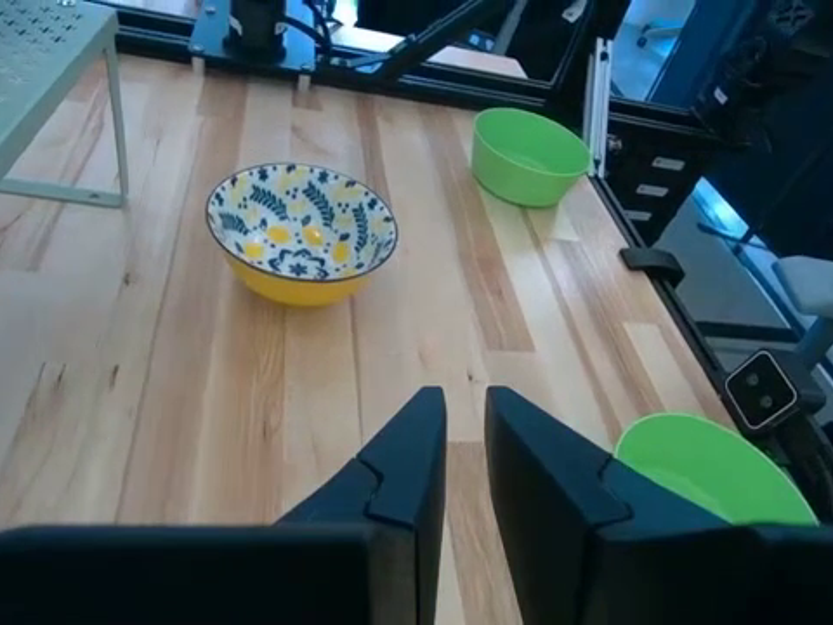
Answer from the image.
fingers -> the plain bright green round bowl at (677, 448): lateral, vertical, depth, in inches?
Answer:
5.8in right, then 5.3in down, then 7.8in forward
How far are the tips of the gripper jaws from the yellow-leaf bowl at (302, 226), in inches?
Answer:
Around 13.0in
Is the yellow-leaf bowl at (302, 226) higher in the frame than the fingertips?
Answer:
Yes
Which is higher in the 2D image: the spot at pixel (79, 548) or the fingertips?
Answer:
The fingertips
